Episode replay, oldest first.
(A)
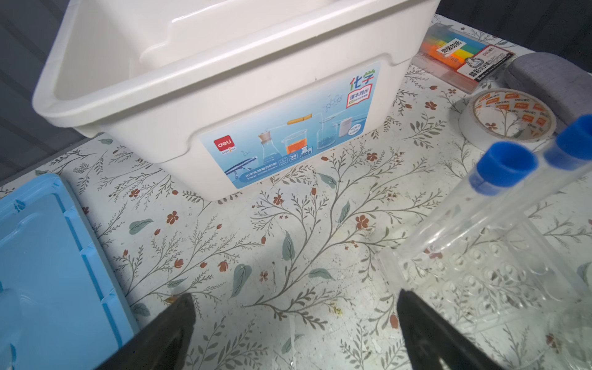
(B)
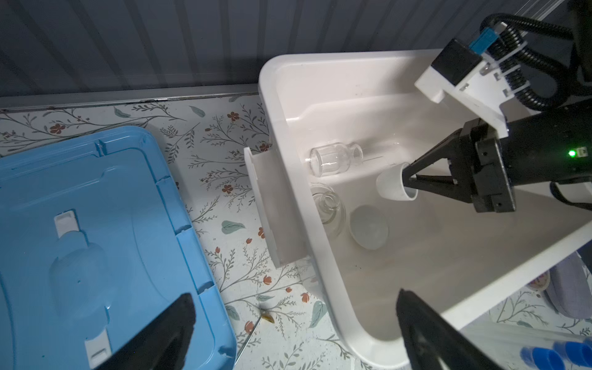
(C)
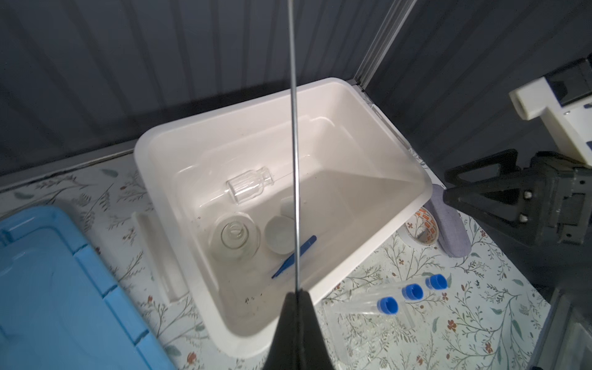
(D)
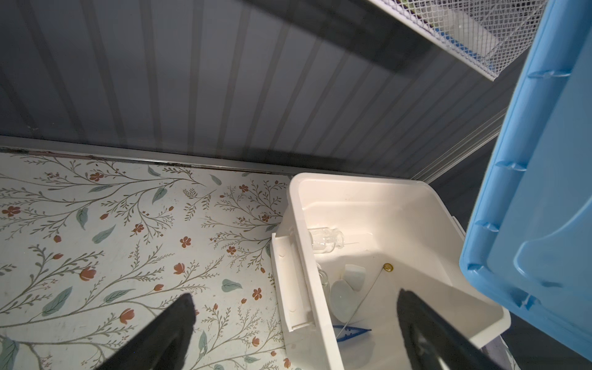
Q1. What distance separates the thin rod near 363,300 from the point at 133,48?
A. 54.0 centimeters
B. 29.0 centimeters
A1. A

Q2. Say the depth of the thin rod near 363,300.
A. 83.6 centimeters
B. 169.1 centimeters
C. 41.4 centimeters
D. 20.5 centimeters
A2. C

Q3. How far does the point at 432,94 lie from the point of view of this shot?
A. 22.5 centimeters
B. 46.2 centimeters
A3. B

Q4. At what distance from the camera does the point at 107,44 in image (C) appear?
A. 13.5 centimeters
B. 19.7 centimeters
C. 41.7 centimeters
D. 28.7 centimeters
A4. D

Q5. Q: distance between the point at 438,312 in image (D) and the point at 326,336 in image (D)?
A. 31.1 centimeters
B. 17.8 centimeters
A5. A

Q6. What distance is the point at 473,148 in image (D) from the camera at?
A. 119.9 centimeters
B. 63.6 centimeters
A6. B

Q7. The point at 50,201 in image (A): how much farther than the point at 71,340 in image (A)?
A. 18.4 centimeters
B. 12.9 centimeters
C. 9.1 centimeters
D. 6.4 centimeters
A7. C

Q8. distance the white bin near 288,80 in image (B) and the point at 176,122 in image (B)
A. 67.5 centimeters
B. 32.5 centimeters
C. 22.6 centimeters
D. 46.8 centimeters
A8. C

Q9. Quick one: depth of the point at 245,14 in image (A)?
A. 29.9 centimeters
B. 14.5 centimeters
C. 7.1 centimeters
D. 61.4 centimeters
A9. A

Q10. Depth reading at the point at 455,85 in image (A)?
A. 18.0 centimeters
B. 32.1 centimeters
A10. B

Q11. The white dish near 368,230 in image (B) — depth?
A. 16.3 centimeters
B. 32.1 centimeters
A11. B

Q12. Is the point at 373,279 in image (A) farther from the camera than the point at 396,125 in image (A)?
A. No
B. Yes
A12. A

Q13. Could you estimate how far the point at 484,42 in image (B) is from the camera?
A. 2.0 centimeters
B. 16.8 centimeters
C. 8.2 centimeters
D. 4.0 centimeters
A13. B

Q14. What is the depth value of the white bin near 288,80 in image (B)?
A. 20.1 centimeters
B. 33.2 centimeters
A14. A

